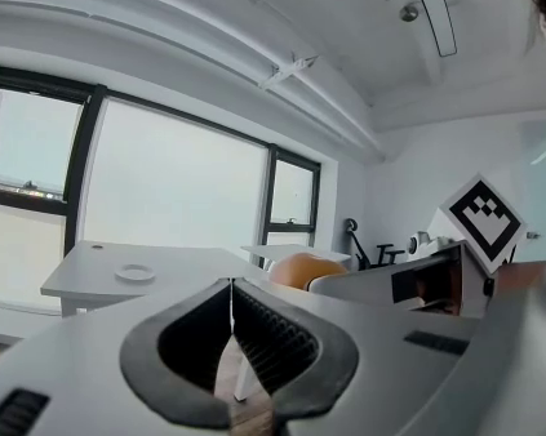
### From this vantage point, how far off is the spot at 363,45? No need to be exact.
Its depth is about 180 cm.

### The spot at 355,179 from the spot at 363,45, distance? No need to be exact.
About 180 cm.

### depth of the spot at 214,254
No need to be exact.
The camera is 109 cm from the spot at 214,254.

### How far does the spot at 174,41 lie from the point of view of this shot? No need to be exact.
The camera is 75 cm from the spot at 174,41.

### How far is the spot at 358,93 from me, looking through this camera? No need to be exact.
About 268 cm from the camera.

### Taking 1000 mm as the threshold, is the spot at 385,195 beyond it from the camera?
yes

